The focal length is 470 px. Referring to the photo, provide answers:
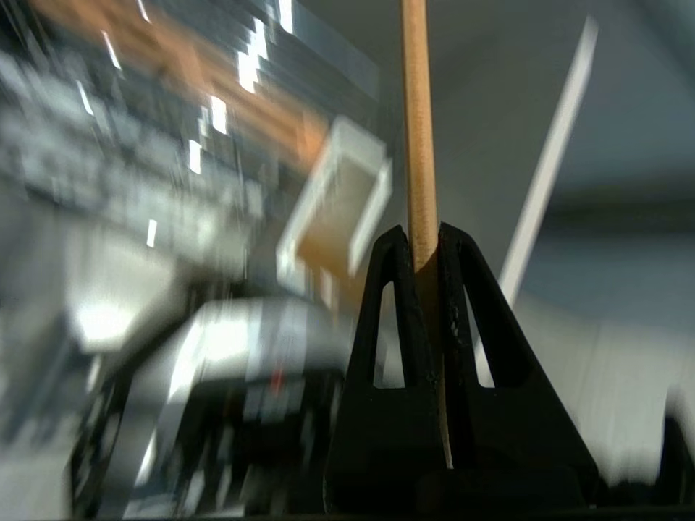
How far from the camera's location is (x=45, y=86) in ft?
1.598

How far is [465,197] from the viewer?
0.404m

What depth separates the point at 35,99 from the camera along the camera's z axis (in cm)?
48.7

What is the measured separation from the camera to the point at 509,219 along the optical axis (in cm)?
34.3

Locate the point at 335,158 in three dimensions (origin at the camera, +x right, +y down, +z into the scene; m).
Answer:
(-0.013, -0.108, 0.508)

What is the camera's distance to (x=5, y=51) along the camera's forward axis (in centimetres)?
46.7

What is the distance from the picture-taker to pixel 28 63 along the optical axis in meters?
0.477

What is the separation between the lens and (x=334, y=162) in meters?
0.507

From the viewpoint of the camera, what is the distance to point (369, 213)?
1.691ft
